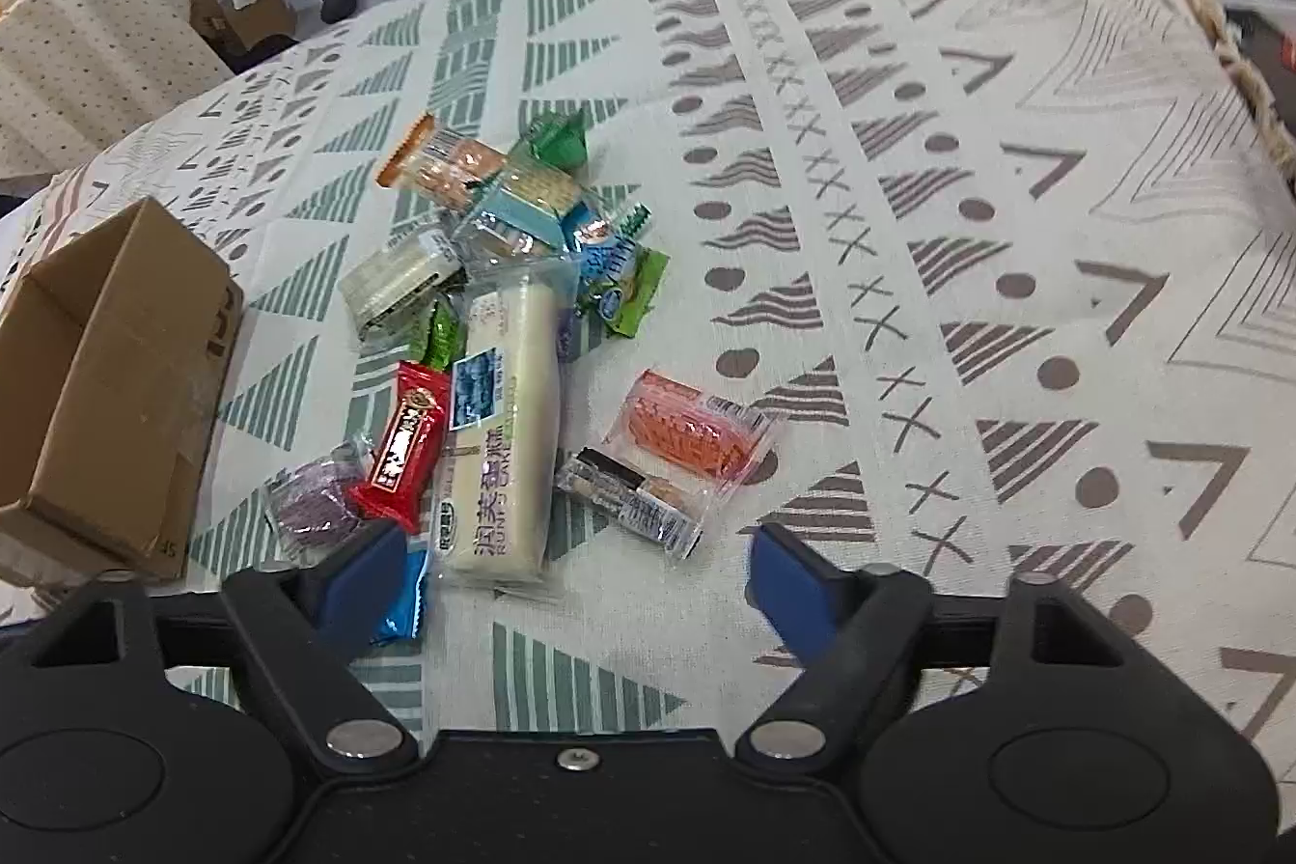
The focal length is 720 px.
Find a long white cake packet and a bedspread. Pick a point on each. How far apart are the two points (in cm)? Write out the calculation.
Long white cake packet: pixel (507, 399), depth ≈ 25.6 cm
Bedspread: pixel (973, 211), depth ≈ 27.2 cm
Difference across the image ≈ 21.0 cm
Depth difference = 27.2 − 25.6 = 1.6 cm
Distance = √(difference across the image² + depth difference²) = √(21.0² + 1.6²) = 21.1 cm
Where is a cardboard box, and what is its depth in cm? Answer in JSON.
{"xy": [72, 469], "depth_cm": 25.5}
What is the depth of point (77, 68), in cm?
78.6
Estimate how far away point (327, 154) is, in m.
0.504
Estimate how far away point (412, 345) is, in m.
0.333
